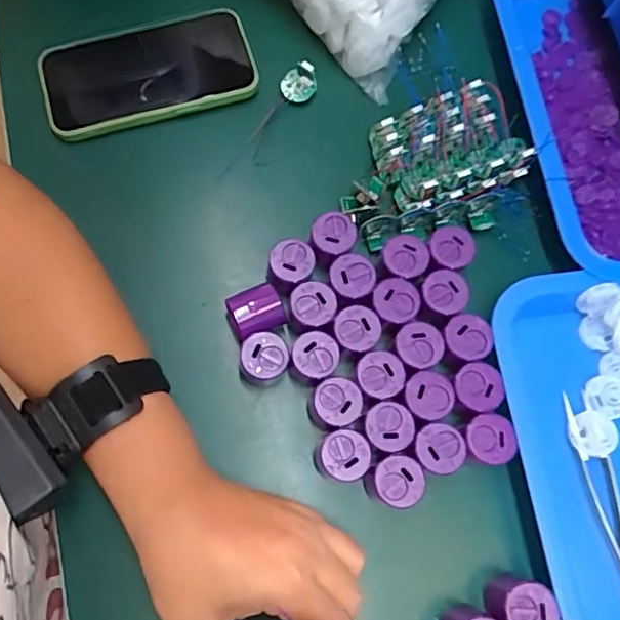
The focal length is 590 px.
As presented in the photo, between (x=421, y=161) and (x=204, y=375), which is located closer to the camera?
(x=204, y=375)

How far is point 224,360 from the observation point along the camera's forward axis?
1.214 ft

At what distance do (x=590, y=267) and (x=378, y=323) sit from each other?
0.459 feet

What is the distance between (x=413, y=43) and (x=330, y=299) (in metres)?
0.226

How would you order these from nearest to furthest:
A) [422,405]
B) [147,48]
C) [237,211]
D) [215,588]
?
[215,588]
[422,405]
[237,211]
[147,48]

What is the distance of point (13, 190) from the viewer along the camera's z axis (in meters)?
0.314

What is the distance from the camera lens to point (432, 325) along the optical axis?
36.0cm

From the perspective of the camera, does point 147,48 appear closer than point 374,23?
No

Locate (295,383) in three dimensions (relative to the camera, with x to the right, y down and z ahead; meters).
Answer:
(-0.010, 0.046, 0.369)

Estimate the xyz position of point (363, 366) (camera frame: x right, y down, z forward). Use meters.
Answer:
(0.030, 0.033, 0.347)

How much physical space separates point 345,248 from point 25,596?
0.845 ft

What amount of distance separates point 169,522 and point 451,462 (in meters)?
0.159

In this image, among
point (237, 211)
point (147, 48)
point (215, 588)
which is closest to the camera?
point (215, 588)

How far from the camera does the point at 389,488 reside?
0.330m

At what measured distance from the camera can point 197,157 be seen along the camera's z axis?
0.419 meters

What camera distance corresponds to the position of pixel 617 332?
1.256 feet

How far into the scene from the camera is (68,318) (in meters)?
0.301

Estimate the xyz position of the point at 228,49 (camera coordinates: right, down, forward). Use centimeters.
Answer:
(-7.6, -23.8, 53.1)

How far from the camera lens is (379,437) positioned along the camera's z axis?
0.337m

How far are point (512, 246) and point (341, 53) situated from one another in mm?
184

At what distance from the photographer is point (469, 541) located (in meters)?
0.360

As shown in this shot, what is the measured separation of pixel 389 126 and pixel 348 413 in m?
0.203

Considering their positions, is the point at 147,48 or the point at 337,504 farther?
the point at 147,48
